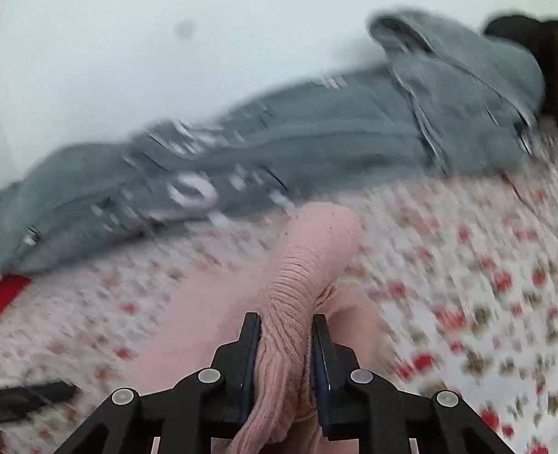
**What's the z-distance of the spot at pixel (415, 217) from the camera?
A. 0.125 m
B. 0.219 m
C. 0.665 m
D. 0.381 m**
D.

**Where along the depth axis is the spot at pixel (82, 201), counting from the camera?
A. 0.564 m
B. 0.302 m
C. 1.053 m**
A.

**Identify whichever of the spot at pixel (447, 92) and the spot at pixel (503, 337) lies farther from the camera.
A. the spot at pixel (447, 92)
B. the spot at pixel (503, 337)**
A.

**Compared with the spot at pixel (494, 110), is the spot at pixel (244, 372) farther from the camera?
A. No
B. Yes**
A.

**The spot at pixel (253, 392): more than 0.04 m from the lens or not?
A. No
B. Yes**
B.

**how far the spot at pixel (503, 337) from the spot at pixel (244, 372)
A. 0.214 m
B. 0.131 m**
A.

